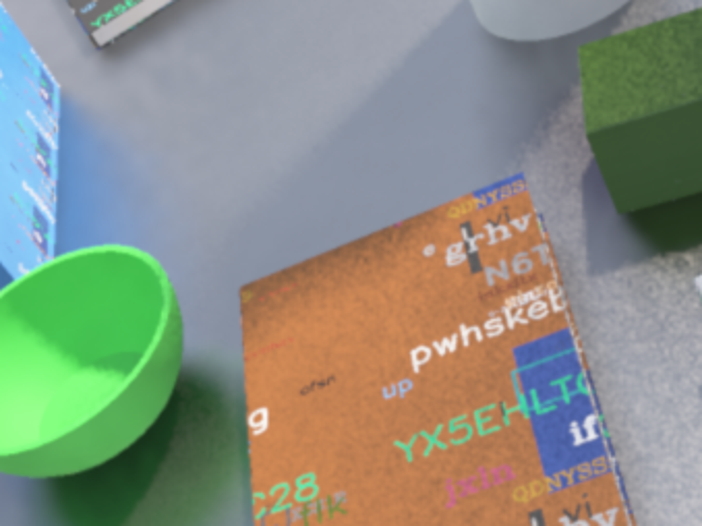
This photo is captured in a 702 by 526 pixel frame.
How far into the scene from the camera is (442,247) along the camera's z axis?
0.56 m

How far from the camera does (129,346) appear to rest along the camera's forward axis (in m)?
0.63

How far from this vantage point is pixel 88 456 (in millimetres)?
562

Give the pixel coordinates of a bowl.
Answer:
(63, 365)

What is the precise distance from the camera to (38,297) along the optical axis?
0.64 metres

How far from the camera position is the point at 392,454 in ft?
1.64
